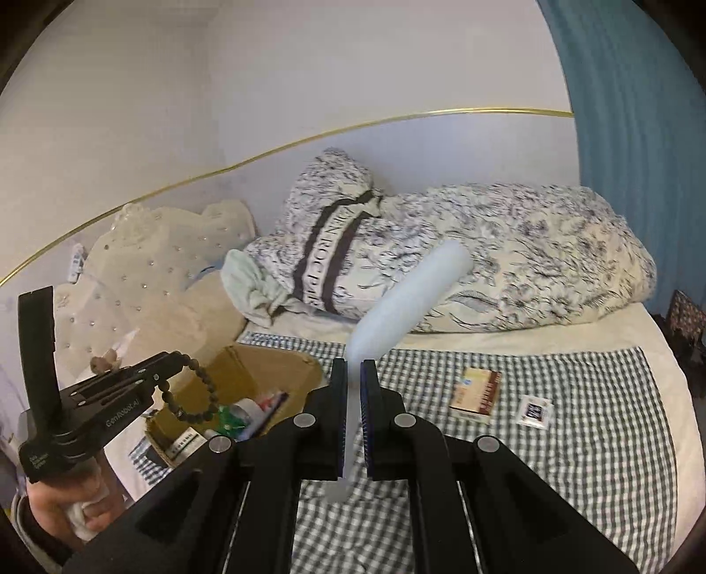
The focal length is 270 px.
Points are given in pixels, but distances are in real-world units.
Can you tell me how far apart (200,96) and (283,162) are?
3.063 ft

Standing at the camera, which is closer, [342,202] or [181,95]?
[342,202]

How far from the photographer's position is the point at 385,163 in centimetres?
122.5

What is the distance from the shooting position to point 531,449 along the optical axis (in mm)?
314

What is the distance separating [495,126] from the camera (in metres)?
0.91

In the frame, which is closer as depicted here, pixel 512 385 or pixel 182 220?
pixel 512 385

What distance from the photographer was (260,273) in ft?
2.85

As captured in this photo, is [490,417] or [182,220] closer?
[490,417]

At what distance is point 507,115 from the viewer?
0.85 m

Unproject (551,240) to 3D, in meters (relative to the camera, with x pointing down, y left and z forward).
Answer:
(-0.150, -0.533, 0.580)

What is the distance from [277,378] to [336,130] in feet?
4.17

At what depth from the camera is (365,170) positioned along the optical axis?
1.05m

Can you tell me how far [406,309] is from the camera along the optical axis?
13.8cm

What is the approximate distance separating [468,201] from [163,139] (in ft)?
5.66

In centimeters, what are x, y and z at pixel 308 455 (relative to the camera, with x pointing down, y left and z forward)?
(4.5, 1.3, 6.8)

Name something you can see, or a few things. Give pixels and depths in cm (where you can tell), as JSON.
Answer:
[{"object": "box", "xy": [247, 371], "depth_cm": 54.2}, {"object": "bracelet", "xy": [194, 393]}]

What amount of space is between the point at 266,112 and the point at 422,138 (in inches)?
37.96

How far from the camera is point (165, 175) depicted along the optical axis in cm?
123.2
